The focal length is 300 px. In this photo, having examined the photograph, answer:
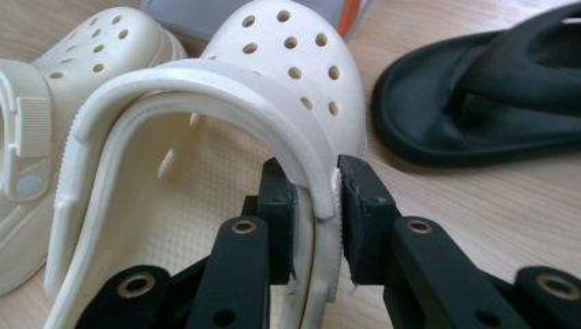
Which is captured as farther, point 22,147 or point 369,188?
point 22,147

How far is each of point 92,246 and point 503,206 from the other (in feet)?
0.77

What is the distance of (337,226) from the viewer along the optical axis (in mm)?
87

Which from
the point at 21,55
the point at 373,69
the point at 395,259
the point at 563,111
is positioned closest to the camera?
the point at 395,259

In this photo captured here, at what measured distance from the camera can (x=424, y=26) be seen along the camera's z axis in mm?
278

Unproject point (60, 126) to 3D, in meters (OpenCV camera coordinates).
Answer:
(-0.157, -0.026, 0.202)

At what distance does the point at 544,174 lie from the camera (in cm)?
20.4

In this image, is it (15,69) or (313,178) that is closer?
(313,178)

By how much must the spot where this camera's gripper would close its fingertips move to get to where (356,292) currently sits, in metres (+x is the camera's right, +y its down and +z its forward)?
(0.034, 0.075, 0.077)

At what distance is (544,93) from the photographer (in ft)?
0.55

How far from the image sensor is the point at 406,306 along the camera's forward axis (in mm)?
70

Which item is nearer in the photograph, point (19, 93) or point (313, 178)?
point (313, 178)

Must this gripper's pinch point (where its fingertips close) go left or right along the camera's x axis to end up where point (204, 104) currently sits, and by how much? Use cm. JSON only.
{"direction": "left", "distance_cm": 3.3}

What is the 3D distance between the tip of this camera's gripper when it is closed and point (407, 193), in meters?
0.13

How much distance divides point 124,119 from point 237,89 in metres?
0.04

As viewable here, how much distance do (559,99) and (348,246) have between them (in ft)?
0.55

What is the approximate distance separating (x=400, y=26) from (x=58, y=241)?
303mm

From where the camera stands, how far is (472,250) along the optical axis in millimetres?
190

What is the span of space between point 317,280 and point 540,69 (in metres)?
0.18

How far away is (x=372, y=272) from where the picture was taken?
3.16 inches

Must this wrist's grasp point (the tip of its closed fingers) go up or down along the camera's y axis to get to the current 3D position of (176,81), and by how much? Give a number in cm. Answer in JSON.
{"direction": "up", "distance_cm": 2.8}

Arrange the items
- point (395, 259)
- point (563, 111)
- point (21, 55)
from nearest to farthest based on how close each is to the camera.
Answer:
point (395, 259)
point (563, 111)
point (21, 55)

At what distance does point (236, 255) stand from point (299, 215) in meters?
0.03

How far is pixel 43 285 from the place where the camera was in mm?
222

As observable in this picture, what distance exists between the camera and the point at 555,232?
18.8 cm

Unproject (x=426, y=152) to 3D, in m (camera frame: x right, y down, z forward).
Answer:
(0.094, -0.008, 0.203)

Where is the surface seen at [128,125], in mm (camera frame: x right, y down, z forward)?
(-50, -12, 91)
